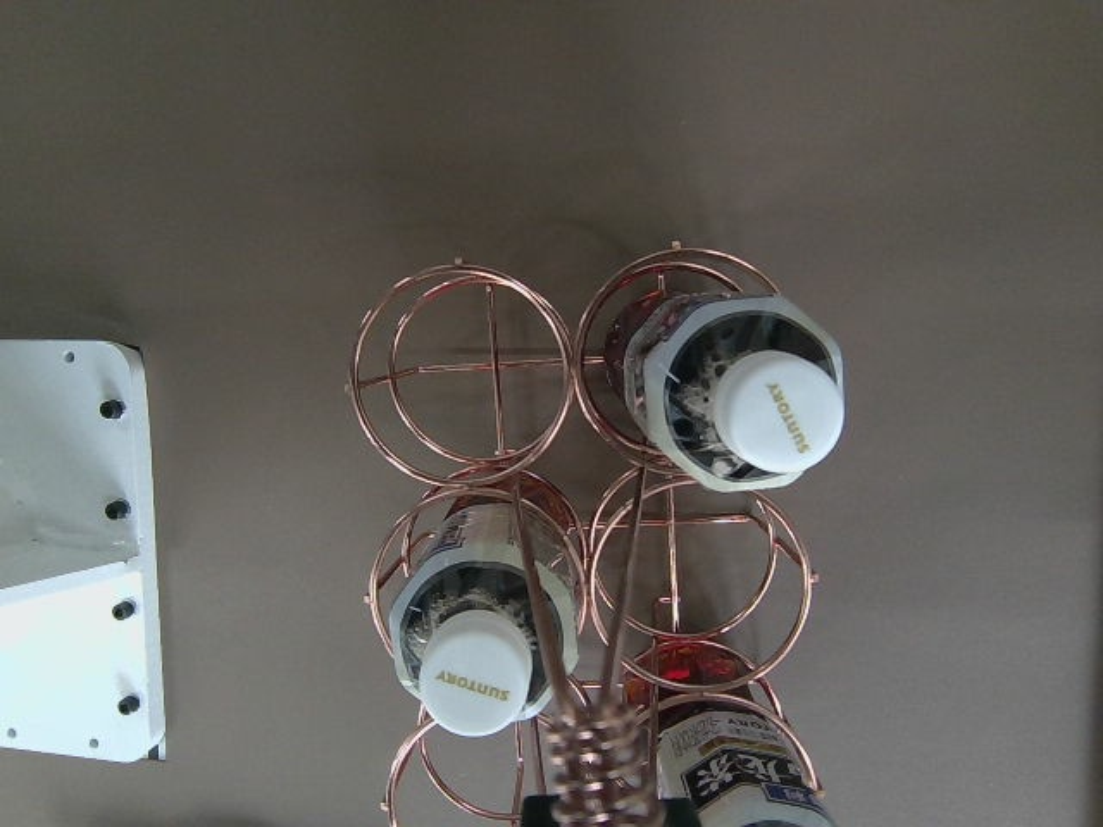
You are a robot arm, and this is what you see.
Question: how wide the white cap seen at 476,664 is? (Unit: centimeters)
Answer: 3.1

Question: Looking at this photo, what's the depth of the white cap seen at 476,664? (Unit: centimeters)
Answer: 22.2

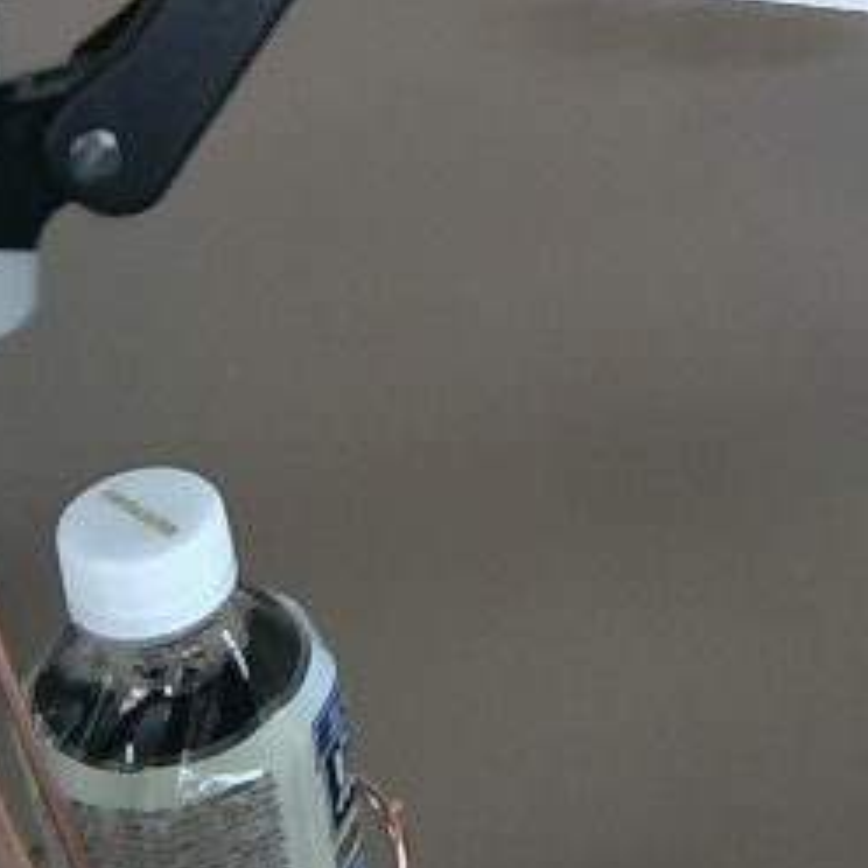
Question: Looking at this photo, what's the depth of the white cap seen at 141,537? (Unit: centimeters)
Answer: 29.0

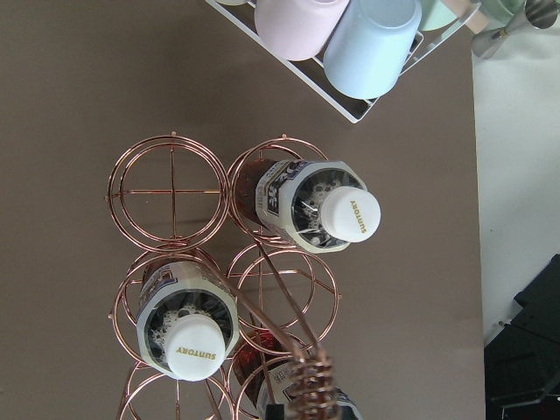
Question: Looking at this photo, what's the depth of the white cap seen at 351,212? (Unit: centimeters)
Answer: 23.6

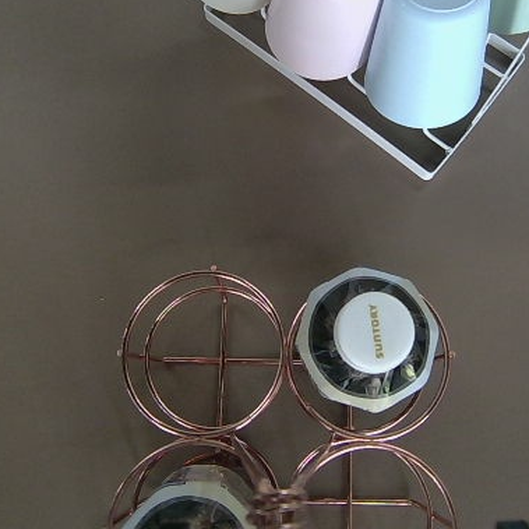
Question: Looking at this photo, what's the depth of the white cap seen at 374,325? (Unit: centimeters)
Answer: 34.5

